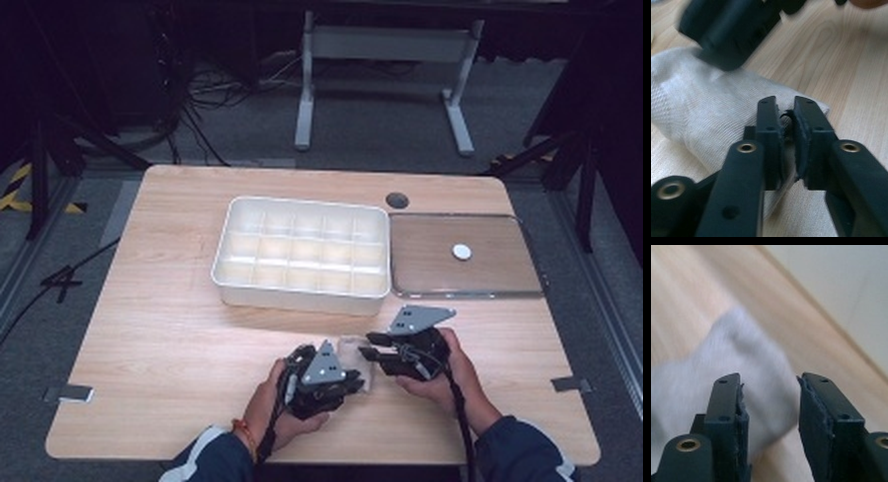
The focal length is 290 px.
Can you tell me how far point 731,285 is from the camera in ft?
0.623

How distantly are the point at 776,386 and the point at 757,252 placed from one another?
14.5 cm

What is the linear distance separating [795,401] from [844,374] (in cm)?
6.8

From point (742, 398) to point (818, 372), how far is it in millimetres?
77

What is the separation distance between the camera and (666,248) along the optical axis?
20.9 centimetres

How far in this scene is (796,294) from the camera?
188mm

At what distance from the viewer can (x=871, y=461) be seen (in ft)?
0.210

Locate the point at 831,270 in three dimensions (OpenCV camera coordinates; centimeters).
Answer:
(3.1, -4.7, 15.1)

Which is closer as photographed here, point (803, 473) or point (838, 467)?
point (838, 467)

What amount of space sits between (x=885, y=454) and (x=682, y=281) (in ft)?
0.553

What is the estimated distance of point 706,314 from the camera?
0.175 metres

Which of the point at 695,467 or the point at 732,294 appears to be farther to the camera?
the point at 732,294

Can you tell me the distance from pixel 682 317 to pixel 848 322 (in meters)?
0.096

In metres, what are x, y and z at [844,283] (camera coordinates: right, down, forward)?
(0.036, -0.039, 0.147)

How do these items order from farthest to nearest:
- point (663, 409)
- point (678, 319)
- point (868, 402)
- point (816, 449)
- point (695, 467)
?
point (678, 319), point (868, 402), point (663, 409), point (816, 449), point (695, 467)

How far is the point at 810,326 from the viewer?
17.4cm

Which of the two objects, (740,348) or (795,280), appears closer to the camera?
(740,348)

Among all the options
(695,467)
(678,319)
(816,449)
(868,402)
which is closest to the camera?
(695,467)

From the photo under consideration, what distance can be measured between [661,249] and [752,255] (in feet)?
0.219

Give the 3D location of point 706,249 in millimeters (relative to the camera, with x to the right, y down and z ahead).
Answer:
(-46, -82, 209)

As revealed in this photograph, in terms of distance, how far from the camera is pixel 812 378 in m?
0.092

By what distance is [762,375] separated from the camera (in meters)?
0.095

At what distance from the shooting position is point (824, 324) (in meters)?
0.176
